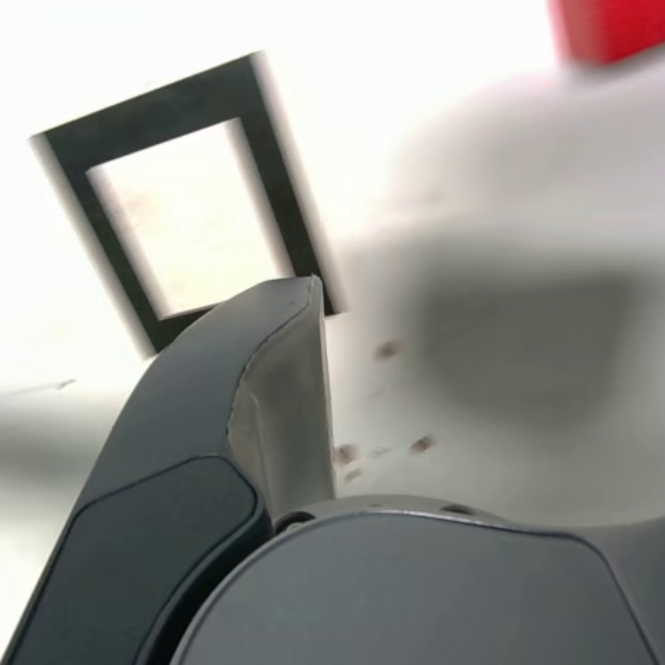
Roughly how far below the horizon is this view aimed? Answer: 60°
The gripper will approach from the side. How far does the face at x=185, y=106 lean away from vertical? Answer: 90°
